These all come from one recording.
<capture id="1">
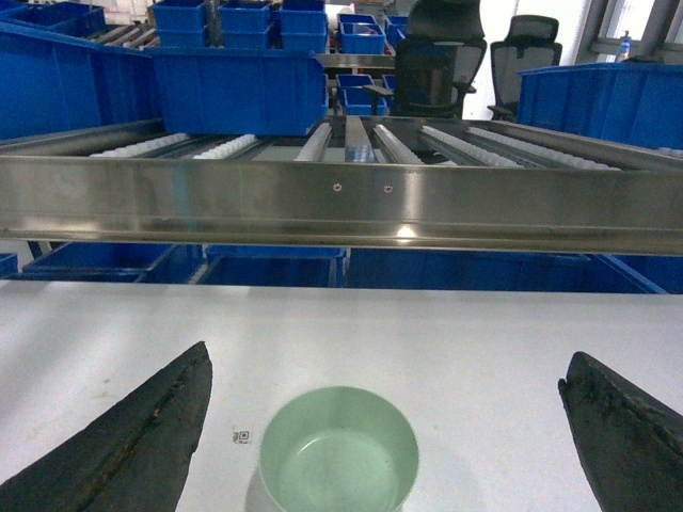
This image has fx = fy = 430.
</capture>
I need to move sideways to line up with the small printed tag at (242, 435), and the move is 10.5 cm left.
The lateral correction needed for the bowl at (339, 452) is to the left.
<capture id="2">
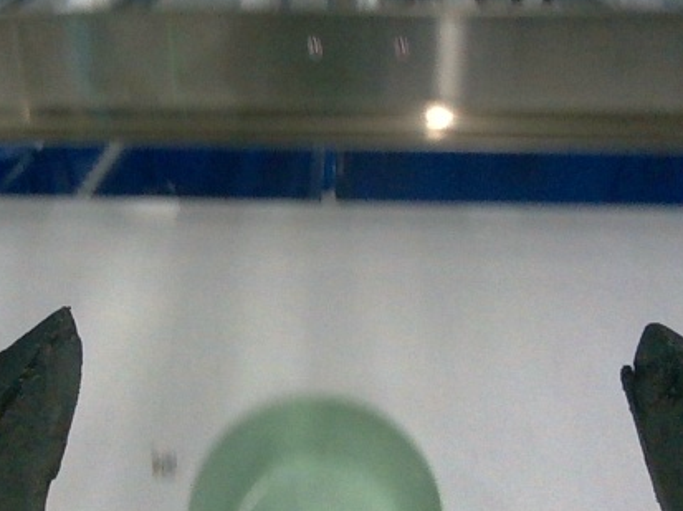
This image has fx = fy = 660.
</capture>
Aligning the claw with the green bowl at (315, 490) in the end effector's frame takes 0.0 cm left and 24.8 cm down.
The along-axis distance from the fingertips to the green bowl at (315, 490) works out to 14.8 cm.
